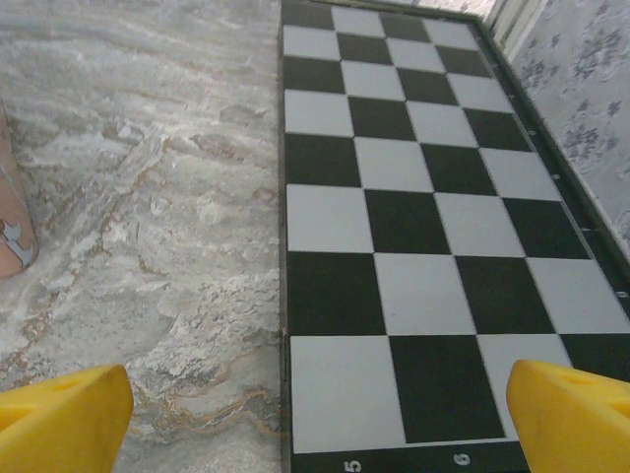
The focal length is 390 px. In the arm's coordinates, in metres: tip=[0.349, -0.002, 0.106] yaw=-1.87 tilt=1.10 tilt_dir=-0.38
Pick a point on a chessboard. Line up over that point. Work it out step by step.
Chessboard: at (423, 217)
Going straight down, the gripper lands at: (299, 426)
Error right in the picture ≈ 0.063 m
Error up in the picture ≈ 0.098 m
Picture right, in the arm's axes = (cos(yaw), sin(yaw)) = (cos(-1.87), sin(-1.87)) = (-0.295, -0.956)
Picture up, in the arm's axes = (-sin(yaw), cos(yaw)) = (0.956, -0.295)
Move = error right × picture right + error up × picture up = 0.063 × (-0.295, -0.956) + 0.098 × (0.956, -0.295) = (0.075, -0.089) m
New position = tip + move = (0.349, -0.002) + (0.075, -0.089) = (0.424, -0.091) m
Distance to move = √(0.075² + (-0.089)²) = 0.116 m
Lined up to begin with (within 0.02 m)? 0.116 ≥ 0.02, so no
